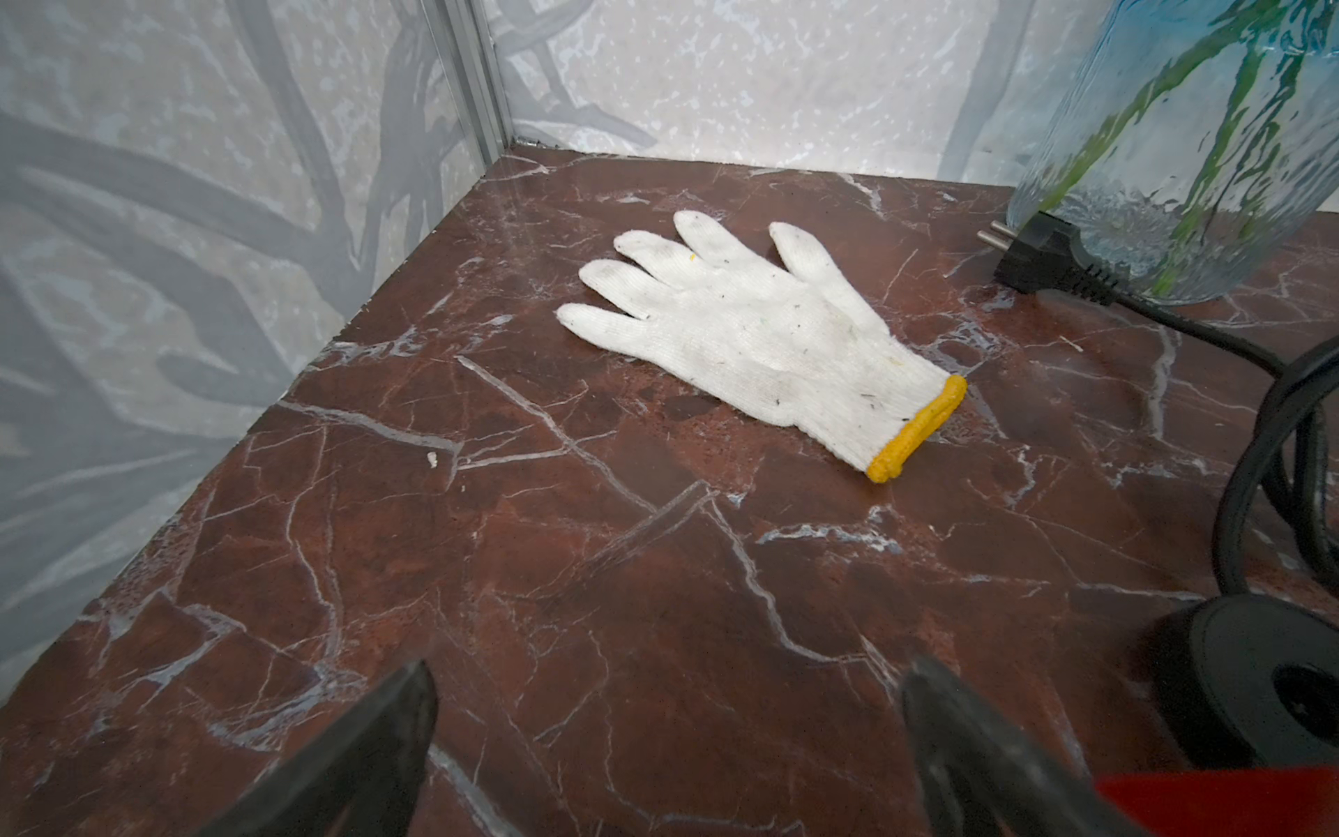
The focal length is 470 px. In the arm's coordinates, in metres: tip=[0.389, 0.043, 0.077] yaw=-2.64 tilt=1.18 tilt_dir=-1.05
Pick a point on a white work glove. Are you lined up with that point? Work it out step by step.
White work glove: pixel (774, 338)
Spot straight below the gripper: (674, 741)
Error right in the picture ≈ 0.053 m
Error up in the picture ≈ 0.160 m
Picture right, in the arm's axes = (cos(yaw), sin(yaw)) = (cos(-2.64), sin(-2.64)) = (-0.877, -0.481)
Picture up, in the arm's axes = (-sin(yaw), cos(yaw)) = (0.481, -0.877)
Move = error right * picture right + error up * picture up = 0.053 * (-0.877, -0.481) + 0.160 * (0.481, -0.877) = (0.030, -0.166) m
New position = tip + move = (0.389, 0.043) + (0.030, -0.166) = (0.419, -0.123) m
Distance to move = sqrt(0.030^2 + (-0.166)^2) = 0.169 m
Lined up (within 0.02 m)? 0.169 >= 0.02, so no
